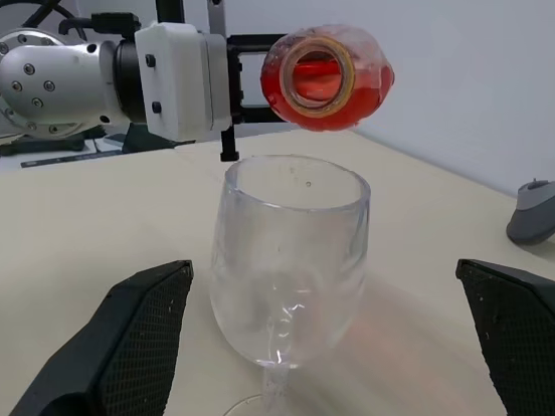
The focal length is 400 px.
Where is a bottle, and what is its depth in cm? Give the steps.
Position in the image: (327, 74)
Edges: (272, 108), (379, 46)
Span in pixels = √((379 - 272)² + (108 - 46)²) = 124 px
Physical span ≈ 6.0 cm
Distance from the camera = focal length × physical span / span in pixels = 400 × 6.0 / 124 = 19.4 cm
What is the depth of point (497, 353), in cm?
8.5
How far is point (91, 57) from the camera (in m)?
0.217
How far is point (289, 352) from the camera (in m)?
0.177
